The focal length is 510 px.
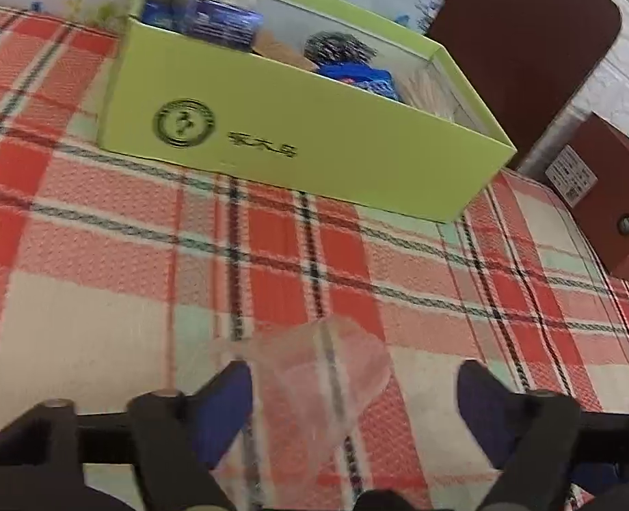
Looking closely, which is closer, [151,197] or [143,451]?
[143,451]

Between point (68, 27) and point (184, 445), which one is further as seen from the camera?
point (68, 27)

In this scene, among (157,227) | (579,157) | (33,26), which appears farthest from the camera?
(579,157)

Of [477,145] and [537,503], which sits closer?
[537,503]

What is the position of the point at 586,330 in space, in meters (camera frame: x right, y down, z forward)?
(0.241, 0.069, 0.403)

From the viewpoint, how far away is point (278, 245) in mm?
296

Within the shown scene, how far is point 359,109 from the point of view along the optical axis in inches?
11.52

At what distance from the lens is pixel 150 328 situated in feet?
0.729

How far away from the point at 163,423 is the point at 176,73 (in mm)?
210

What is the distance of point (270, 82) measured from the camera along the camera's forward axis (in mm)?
267

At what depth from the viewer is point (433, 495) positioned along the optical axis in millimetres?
229

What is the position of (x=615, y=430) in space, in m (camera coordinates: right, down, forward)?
(0.059, 0.035, 0.084)

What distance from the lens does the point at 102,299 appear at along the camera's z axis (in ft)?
0.720

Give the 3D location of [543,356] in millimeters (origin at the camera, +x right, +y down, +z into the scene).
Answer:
(172, 77, 351)

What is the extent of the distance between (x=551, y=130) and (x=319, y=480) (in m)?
0.534

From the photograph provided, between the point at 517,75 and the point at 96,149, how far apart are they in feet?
1.375

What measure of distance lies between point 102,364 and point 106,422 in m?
0.119

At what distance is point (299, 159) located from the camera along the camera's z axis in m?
0.317

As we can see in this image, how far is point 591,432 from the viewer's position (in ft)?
0.284

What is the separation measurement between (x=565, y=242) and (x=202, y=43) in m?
0.418

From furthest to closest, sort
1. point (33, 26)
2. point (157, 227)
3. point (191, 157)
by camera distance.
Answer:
point (33, 26)
point (191, 157)
point (157, 227)

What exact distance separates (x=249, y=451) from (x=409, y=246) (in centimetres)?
20.6

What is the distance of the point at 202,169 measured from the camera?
307mm
